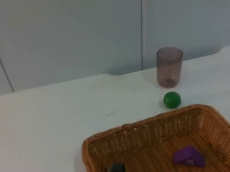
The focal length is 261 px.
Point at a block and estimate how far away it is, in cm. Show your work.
Pixel: (189, 156)
Endpoints: (174, 153), (204, 157)
Apparent span = sqrt((204 - 174)^2 + (157 - 153)^2) = 30 px
True span: about 6.0 cm
Depth = focal length * true span / apparent span = 261 * 6.0 / 30 = 52.2 cm
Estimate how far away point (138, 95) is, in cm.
73.7
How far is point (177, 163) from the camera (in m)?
0.536
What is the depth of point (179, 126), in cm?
58.3
